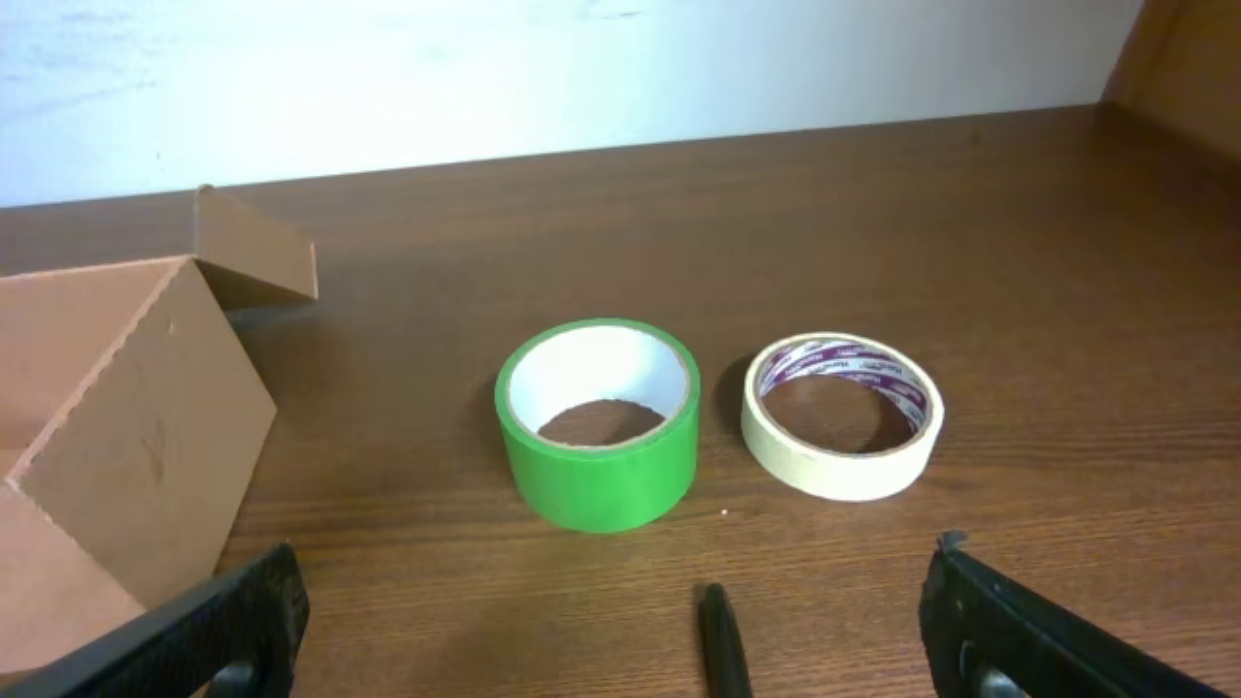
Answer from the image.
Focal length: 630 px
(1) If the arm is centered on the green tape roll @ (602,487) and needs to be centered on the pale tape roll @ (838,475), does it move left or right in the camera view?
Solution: right
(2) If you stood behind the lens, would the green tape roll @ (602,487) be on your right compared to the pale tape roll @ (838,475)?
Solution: no
